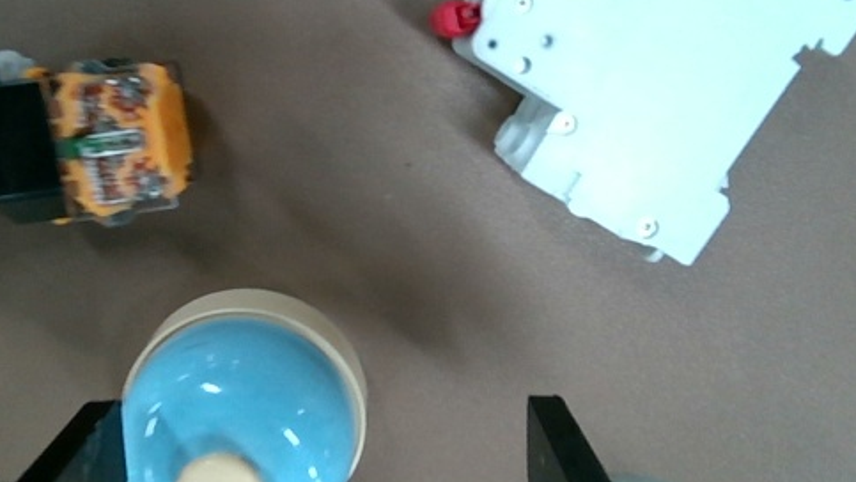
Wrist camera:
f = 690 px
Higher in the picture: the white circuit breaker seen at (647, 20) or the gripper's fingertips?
In the picture, the white circuit breaker seen at (647, 20) appears higher than the gripper's fingertips.
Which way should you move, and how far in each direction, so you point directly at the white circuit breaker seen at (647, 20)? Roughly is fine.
7 cm right and 9 cm up.
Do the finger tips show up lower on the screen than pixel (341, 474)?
No.
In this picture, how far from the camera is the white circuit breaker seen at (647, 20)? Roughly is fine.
14 cm or so.
